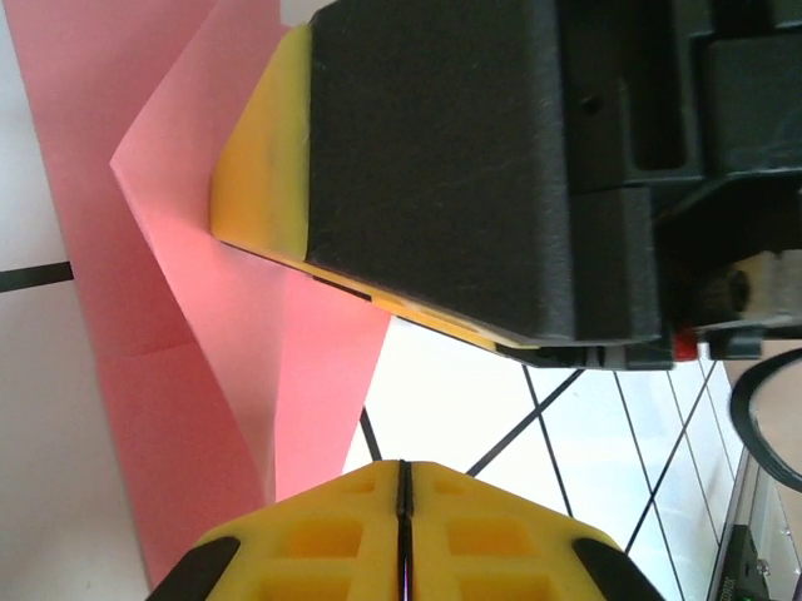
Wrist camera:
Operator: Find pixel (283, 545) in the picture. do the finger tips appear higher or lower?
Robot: higher
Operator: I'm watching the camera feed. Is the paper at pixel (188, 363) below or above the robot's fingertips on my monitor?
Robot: above
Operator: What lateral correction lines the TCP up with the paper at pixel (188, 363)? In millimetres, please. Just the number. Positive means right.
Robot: -51
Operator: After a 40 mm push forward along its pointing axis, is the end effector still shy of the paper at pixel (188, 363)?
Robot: no
